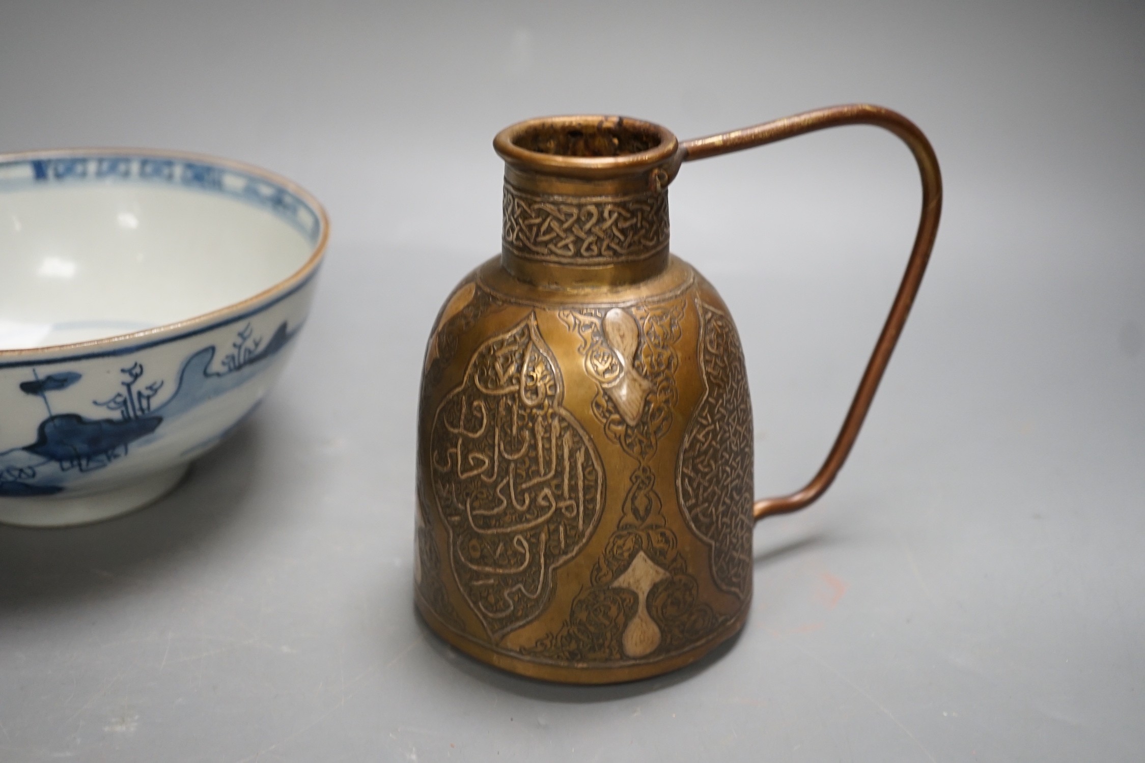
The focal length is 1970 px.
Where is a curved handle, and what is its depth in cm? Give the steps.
Location: (903, 288)
Edge pixels: (825, 491), (845, 107)
Apparent size = sqrt((845 - 825)^2 + (491 - 107)^2) = 385 px
True size ≈ 12.8 cm
Distance = focal length * true size / apparent size = 1970 * 12.8 / 385 = 65.5 cm
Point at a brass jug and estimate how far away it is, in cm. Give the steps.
Location: (603, 411)
Edge pixels: (538, 676), (671, 136)
Apparent size = sqrt((671 - 538)^2 + (676 - 136)^2) = 556 px
True size ≈ 17.1 cm
Distance = focal length * true size / apparent size = 1970 * 17.1 / 556 = 60.6 cm
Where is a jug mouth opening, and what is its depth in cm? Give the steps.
Location: (585, 144)
Edge pixels: (494, 144), (677, 144)
Apparent size = 677 - 494 = 183 px
True size ≈ 5.8 cm
Distance = focal length * true size / apparent size = 1970 * 5.8 / 183 = 62.4 cm
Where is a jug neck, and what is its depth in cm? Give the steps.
Location: (585, 200)
Edge pixels: (505, 266), (668, 132)
Apparent size = sqrt((668 - 505)^2 + (266 - 132)^2) = 211 px
True size ≈ 6.4 cm
Distance = focal length * true size / apparent size = 1970 * 6.4 / 211 = 59.8 cm
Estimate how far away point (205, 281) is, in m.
0.850
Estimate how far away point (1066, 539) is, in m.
0.722
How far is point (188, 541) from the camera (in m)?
0.719
